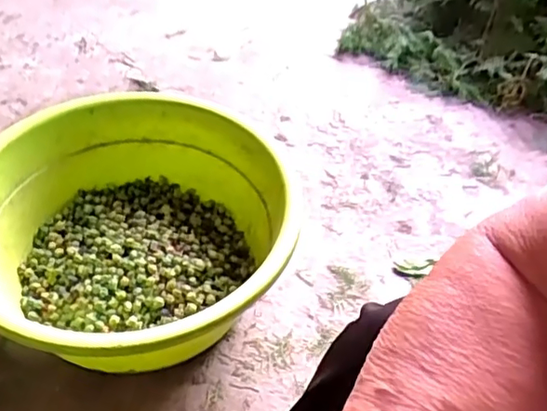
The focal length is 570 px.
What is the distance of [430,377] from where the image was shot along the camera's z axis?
0.751 ft

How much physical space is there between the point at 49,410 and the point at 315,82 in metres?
0.834

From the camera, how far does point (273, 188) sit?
31.55 inches

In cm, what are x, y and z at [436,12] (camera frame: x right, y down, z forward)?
(37.4, -44.3, 134.8)

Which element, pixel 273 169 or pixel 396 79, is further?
pixel 396 79

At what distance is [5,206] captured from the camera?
77.8cm

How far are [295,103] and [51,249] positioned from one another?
0.571 m

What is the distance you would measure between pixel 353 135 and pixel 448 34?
45.4cm

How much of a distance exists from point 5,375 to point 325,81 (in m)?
0.846

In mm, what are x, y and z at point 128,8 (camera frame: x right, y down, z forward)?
(-354, -480, 1395)

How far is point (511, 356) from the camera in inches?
9.20

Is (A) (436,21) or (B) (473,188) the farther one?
(A) (436,21)

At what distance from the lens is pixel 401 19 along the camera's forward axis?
139.0 cm

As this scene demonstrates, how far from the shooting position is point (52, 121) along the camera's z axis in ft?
2.688

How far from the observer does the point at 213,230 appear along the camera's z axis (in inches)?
34.07

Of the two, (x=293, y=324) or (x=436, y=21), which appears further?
(x=436, y=21)

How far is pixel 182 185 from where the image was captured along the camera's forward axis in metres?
0.917

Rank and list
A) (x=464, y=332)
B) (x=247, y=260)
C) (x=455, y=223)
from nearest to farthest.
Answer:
(x=464, y=332), (x=247, y=260), (x=455, y=223)

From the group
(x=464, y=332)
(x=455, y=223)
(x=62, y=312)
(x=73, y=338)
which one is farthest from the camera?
(x=455, y=223)

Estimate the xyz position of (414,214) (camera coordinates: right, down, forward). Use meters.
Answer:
(0.244, 0.016, 1.004)

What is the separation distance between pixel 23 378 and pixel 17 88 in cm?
68.4

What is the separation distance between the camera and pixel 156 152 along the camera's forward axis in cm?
90.1

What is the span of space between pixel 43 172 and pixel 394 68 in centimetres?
81.2
